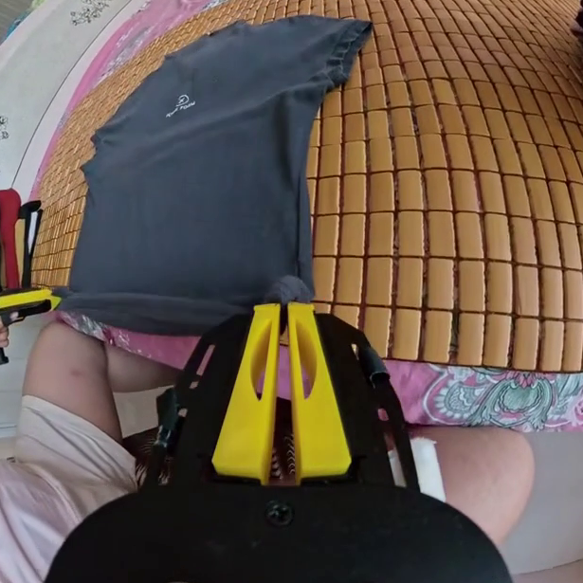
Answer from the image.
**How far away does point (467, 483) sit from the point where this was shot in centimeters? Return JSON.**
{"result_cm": 14.4}

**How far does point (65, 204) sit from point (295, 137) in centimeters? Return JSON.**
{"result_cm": 67.7}

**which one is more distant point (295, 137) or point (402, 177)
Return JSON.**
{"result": "point (295, 137)"}

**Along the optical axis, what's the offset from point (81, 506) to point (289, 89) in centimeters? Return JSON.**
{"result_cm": 10.8}

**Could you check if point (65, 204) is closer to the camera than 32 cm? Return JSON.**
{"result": false}

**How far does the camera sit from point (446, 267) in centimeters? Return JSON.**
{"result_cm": 19.8}

